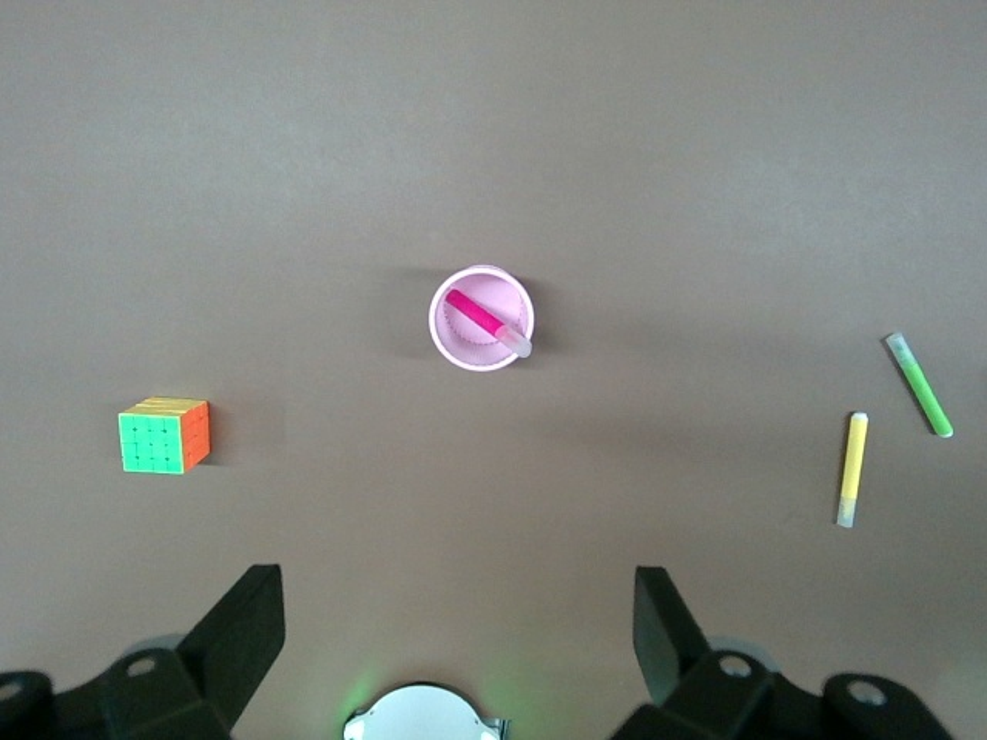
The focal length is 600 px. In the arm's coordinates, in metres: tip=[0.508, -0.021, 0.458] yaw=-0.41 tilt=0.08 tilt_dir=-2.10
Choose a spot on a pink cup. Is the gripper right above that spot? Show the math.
Pink cup: at (478, 347)
Going straight down, the gripper lands at: (491, 361)
Gap right in the image ≈ -0.012 m
Gap up in the image ≈ 0.019 m
Image right, in the arm's axes = (cos(yaw), sin(yaw)) = (cos(-0.41), sin(-0.41)) = (0.917, -0.399)
Image up, in the arm's axes = (-sin(yaw), cos(yaw)) = (0.399, 0.917)
Move = gap right × image right + gap up × image up = -0.012 × (0.917, -0.399) + 0.019 × (0.399, 0.917) = (-0.003, 0.022) m
Goal = tip + move = (0.508, -0.021) + (-0.003, 0.022) = (0.505, 0.001) m
Length of the move = √((-0.003)² + 0.022²) = 0.022 m
Lined up (within 0.02 m)? 0.022 ≥ 0.02, so no
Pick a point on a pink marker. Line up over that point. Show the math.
Pink marker: at (481, 316)
Going straight down, the gripper lands at: (491, 361)
Gap right in the image ≈ -0.007 m
Gap up in the image ≈ 0.051 m
Image right, in the arm's axes = (cos(yaw), sin(yaw)) = (cos(-0.41), sin(-0.41)) = (0.917, -0.399)
Image up, in the arm's axes = (-sin(yaw), cos(yaw)) = (0.399, 0.917)
Move = gap right × image right + gap up × image up = -0.007 × (0.917, -0.399) + 0.051 × (0.399, 0.917) = (0.014, 0.050) m
Goal = tip + move = (0.508, -0.021) + (0.014, 0.050) = (0.522, 0.029) m
Length of the move = √(0.014² + 0.050²) = 0.052 m
Lined up before moving (within 0.02 m)? 0.052 ≥ 0.02, so no
